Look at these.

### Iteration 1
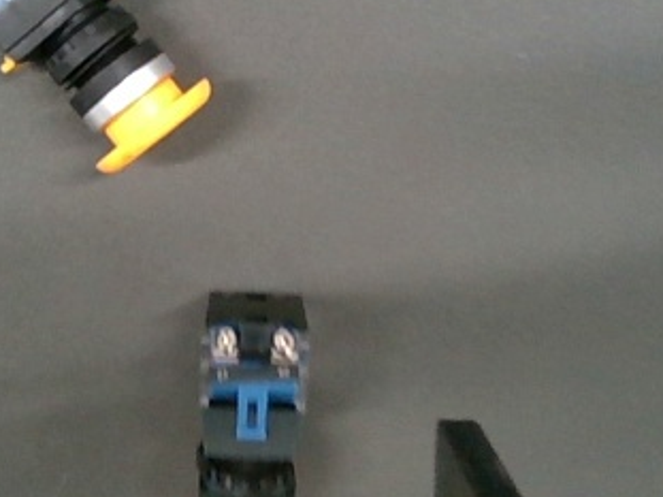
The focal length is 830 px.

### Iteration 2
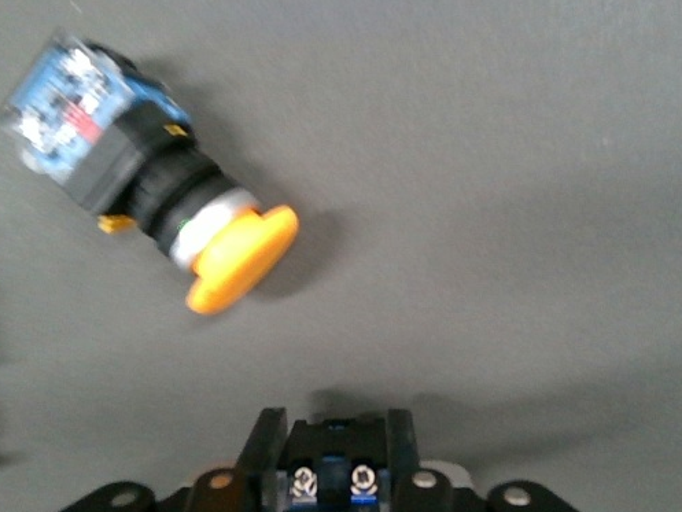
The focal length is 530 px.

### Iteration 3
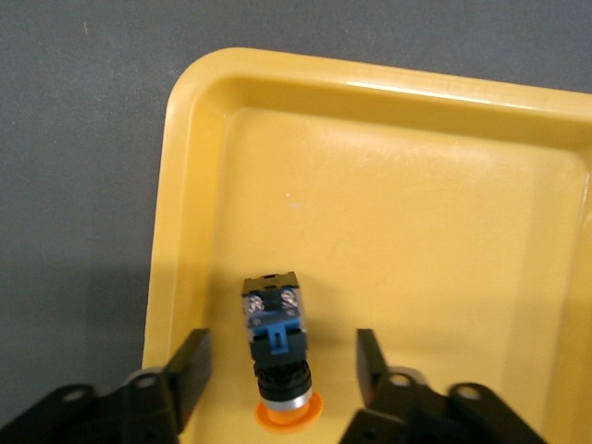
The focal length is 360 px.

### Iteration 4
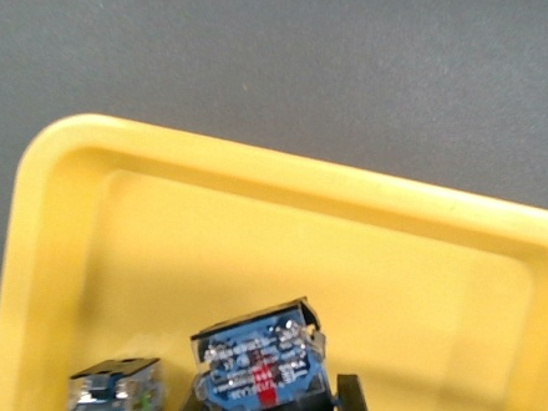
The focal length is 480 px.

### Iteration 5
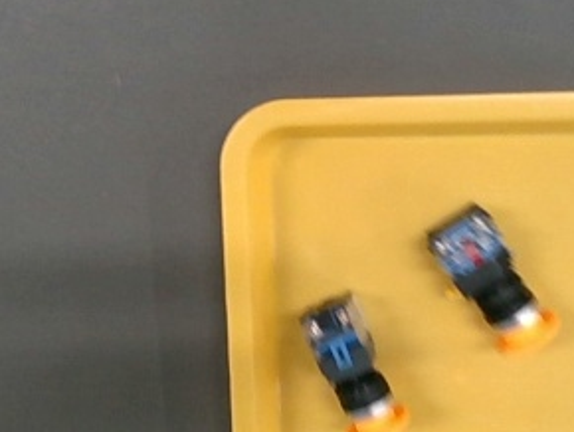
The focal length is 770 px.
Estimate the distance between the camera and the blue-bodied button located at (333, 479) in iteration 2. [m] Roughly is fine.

Depth: 0.13 m.

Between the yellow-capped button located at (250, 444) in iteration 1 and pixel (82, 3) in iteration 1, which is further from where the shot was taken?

It would be the yellow-capped button located at (250, 444) in iteration 1.

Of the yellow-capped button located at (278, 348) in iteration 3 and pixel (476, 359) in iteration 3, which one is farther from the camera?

Farther: pixel (476, 359) in iteration 3

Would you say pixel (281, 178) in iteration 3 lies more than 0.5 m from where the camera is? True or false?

False

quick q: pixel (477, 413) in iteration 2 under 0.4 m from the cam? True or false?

True

